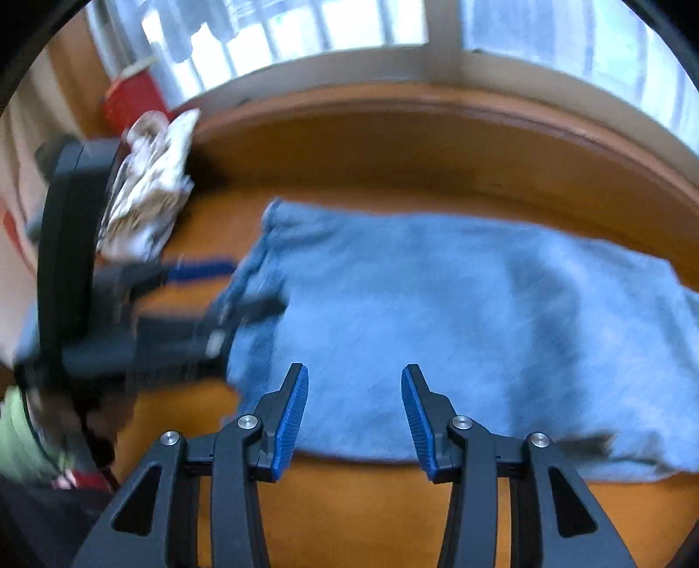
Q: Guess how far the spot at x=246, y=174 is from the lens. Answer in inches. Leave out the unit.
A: 14.0
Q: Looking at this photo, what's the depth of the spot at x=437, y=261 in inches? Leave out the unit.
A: 8.2
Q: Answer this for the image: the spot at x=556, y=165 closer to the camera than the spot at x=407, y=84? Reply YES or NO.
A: YES
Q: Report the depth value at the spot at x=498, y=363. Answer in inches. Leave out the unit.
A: 6.2
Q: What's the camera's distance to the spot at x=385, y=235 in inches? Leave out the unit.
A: 9.0
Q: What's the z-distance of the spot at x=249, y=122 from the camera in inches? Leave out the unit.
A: 11.3
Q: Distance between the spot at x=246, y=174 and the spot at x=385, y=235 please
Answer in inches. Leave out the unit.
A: 10.3
